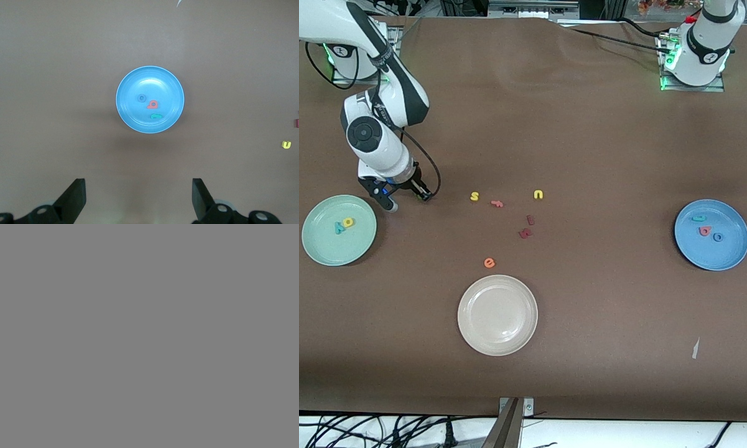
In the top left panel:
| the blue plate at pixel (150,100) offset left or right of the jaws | 0.3 inches to the right. |
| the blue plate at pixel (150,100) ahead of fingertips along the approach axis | 15.2 inches. |
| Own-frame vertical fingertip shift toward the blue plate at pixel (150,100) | Up. |
